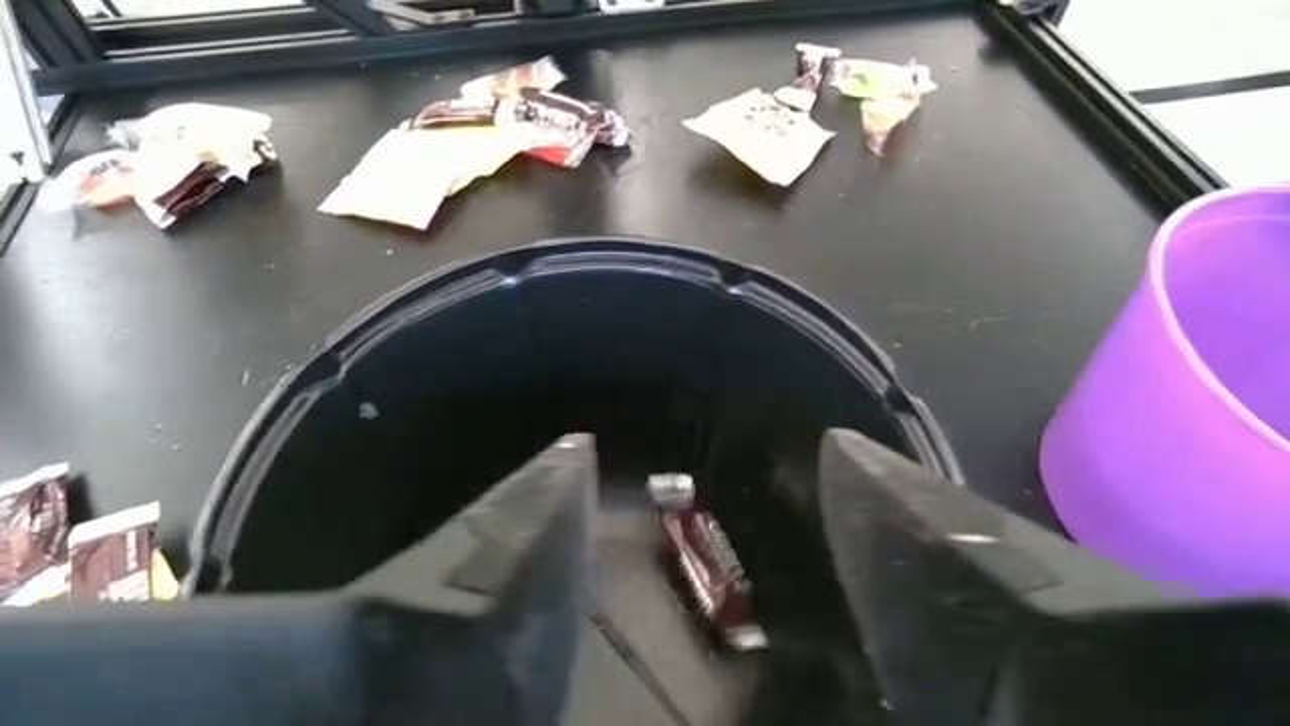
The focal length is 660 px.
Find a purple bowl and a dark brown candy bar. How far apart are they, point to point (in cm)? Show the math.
Purple bowl: at (1166, 446), depth ≈ 22.1 cm
Dark brown candy bar: at (696, 545), depth ≈ 26.9 cm
Difference in the image plane ≈ 16.3 cm
Depth difference = 26.9 - 22.1 = 4.8 cm
Straight-line distance = √(difference in the image plane² + depth difference²) = √(16.3² + 4.8²) = 17.0 cm
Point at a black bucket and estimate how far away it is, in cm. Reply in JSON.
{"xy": [633, 341], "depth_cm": 23.9}
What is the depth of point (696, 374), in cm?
24.5
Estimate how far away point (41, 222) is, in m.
0.404
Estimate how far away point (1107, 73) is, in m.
0.467
